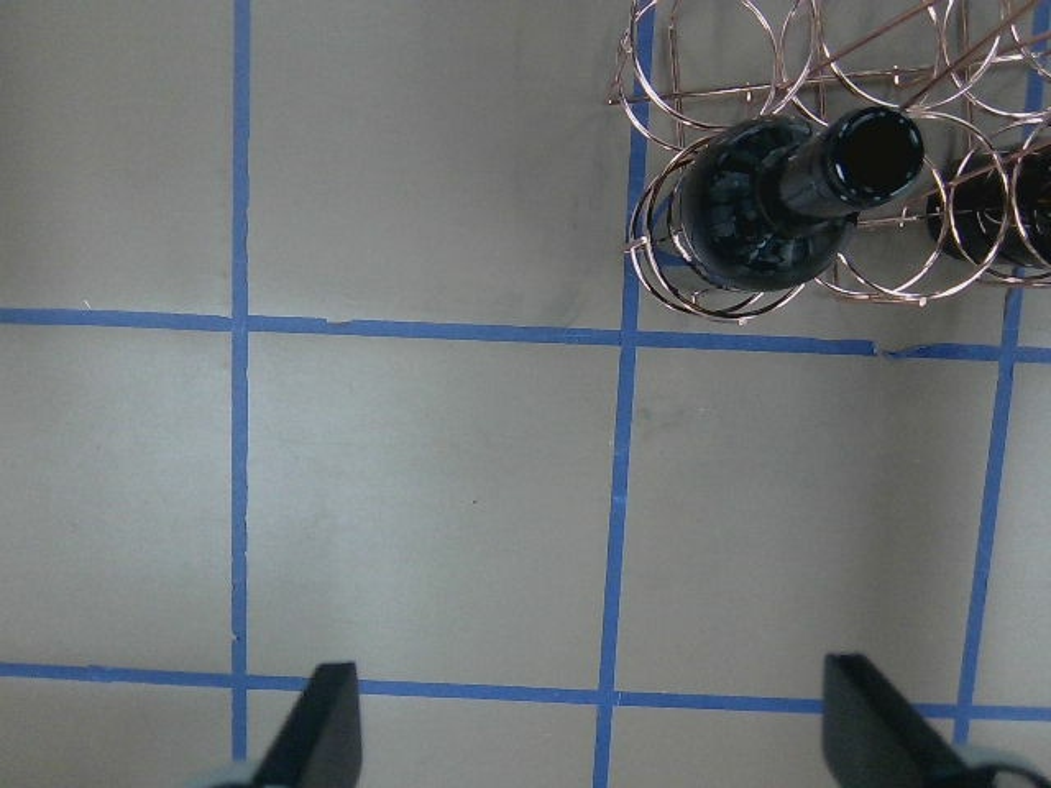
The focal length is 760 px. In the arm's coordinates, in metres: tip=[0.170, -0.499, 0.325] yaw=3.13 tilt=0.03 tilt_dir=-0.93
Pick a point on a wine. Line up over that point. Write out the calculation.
Wine: pixel (775, 192)
Where the gripper would land: (560, 451)
Offset right in the picture ≈ 0.076 m
Offset up in the picture ≈ 0.123 m
Picture right, in the arm's axes = (cos(yaw), sin(yaw)) = (cos(3.13), sin(3.13)) = (-1.000, 0.012)
Picture up, in the arm's axes = (-sin(yaw), cos(yaw)) = (-0.012, -1.000)
Move = offset right * picture right + offset up * picture up = 0.076 * (-1.000, 0.012) + 0.123 * (-0.012, -1.000) = (-0.077, -0.122) m
Goal = tip + move = (0.170, -0.499) + (-0.077, -0.122) = (0.093, -0.621) m
Distance to move = sqrt((-0.077)^2 + (-0.122)^2) = 0.144 m
Lined up already (within 0.02 m)? 0.144 >= 0.02, so no
